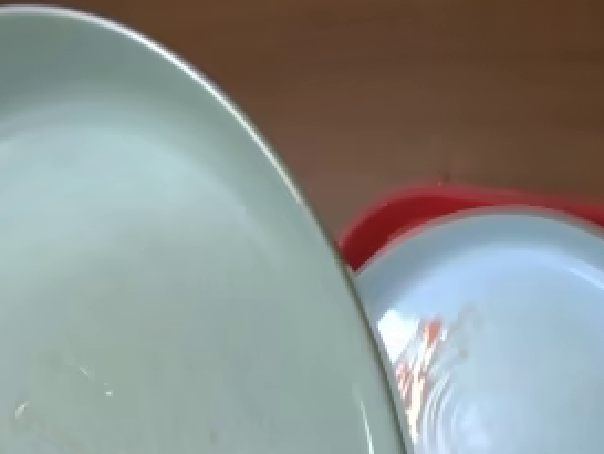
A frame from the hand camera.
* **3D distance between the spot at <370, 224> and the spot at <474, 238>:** 0.06 meters
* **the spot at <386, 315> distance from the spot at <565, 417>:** 0.10 meters
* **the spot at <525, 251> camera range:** 0.32 meters
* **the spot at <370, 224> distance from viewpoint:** 0.37 meters
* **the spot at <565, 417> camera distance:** 0.28 meters
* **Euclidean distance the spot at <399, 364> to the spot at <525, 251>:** 0.08 meters
